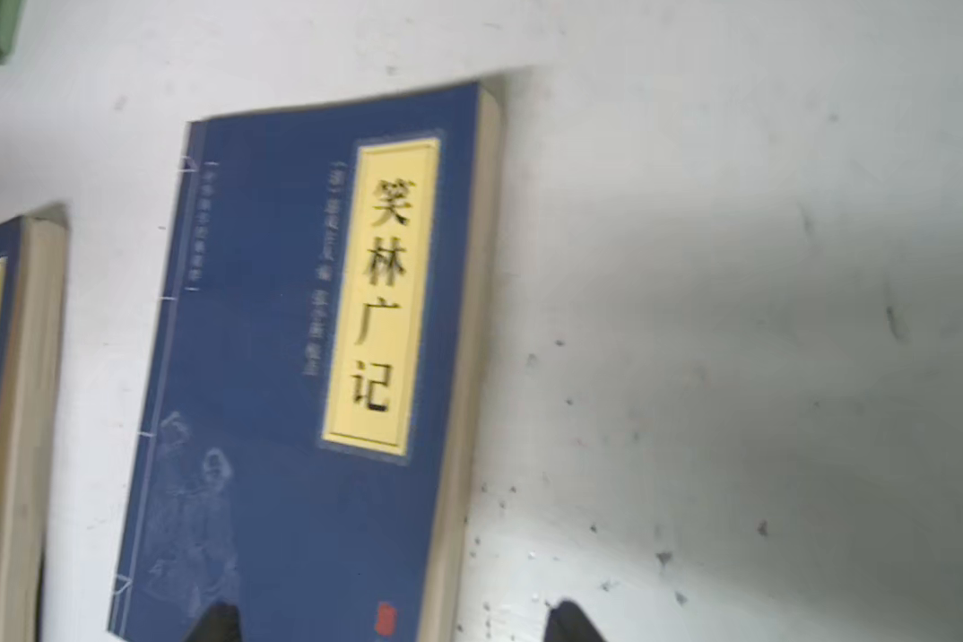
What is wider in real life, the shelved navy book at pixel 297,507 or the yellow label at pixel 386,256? the shelved navy book
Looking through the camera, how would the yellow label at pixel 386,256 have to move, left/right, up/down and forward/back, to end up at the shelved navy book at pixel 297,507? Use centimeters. 2.8 cm to the left / 7.3 cm down / 0.3 cm back
